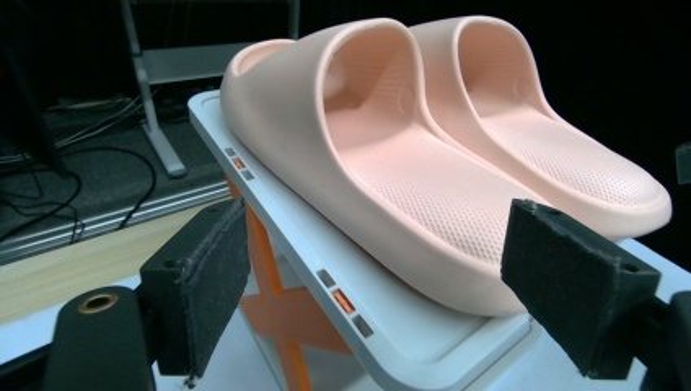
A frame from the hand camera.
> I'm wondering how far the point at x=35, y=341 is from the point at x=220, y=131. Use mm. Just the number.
235
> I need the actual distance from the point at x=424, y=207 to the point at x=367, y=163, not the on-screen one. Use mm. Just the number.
41
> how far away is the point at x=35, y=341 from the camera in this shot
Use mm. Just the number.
282
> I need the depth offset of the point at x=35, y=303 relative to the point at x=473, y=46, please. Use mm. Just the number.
72
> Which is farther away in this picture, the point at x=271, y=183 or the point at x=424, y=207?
point at x=271, y=183
